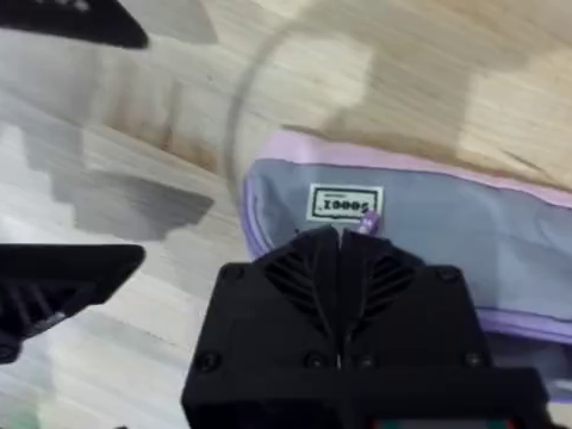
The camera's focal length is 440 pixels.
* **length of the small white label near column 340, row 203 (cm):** 3.9
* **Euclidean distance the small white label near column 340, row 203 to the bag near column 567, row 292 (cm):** 12.0
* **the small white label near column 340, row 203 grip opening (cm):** 1.9
